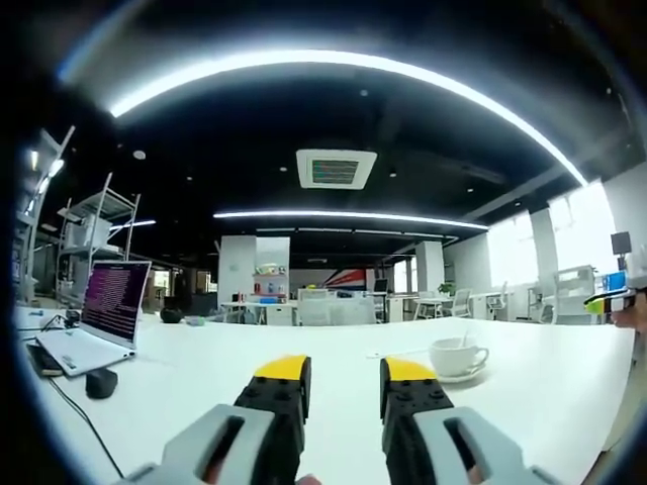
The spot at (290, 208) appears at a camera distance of 392 cm.
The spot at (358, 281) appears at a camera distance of 533 cm.
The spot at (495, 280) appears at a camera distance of 443 cm.
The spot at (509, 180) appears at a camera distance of 261 cm.
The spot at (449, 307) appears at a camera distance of 376 cm.
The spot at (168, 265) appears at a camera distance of 424 cm.
